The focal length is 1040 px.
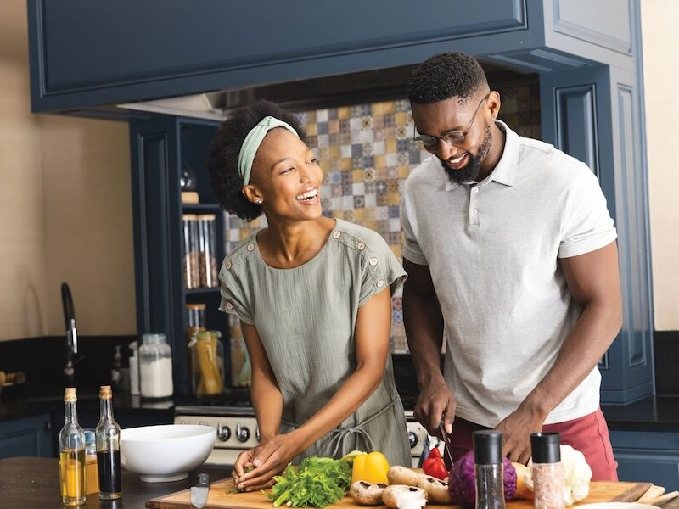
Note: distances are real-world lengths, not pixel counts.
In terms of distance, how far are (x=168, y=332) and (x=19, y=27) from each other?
1.67m

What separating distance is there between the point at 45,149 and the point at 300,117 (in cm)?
145

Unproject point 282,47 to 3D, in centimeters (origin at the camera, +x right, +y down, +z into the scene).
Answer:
(-19, -68, 343)

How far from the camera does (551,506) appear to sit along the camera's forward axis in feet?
5.23

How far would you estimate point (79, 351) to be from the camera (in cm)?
480

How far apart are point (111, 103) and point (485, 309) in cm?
211

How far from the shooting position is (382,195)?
3994 mm

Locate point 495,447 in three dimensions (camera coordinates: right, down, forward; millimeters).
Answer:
(231, 286, 1546)

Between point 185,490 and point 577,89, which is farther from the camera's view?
point 577,89

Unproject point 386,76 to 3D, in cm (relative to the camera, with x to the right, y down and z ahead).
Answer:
(17, -64, 373)

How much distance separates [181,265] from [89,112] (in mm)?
699

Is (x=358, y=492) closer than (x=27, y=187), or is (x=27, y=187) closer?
(x=358, y=492)

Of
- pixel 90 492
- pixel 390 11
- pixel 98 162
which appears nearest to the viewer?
pixel 90 492

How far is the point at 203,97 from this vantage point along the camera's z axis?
13.9ft

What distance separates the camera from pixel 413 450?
11.0 feet

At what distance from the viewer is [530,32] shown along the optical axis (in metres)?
2.93

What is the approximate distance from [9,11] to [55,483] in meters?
3.00

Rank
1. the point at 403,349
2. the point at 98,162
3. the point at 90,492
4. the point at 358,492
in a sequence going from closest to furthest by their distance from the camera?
1. the point at 358,492
2. the point at 90,492
3. the point at 403,349
4. the point at 98,162

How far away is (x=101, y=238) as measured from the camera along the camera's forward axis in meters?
4.80

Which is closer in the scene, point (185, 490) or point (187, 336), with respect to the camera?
point (185, 490)

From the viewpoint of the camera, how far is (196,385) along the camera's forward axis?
411 cm

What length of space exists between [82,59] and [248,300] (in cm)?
192

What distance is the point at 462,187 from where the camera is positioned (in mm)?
2274
